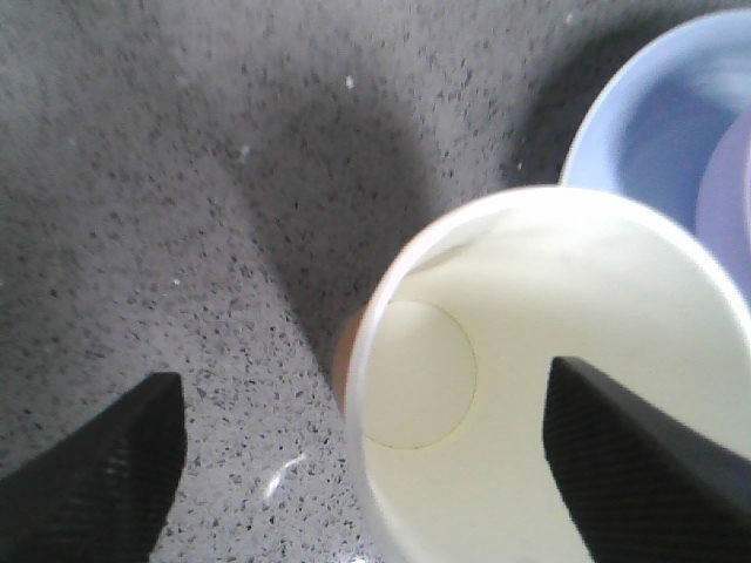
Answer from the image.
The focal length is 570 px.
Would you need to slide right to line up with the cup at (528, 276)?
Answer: yes
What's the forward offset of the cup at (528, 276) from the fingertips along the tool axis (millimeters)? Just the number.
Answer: 52
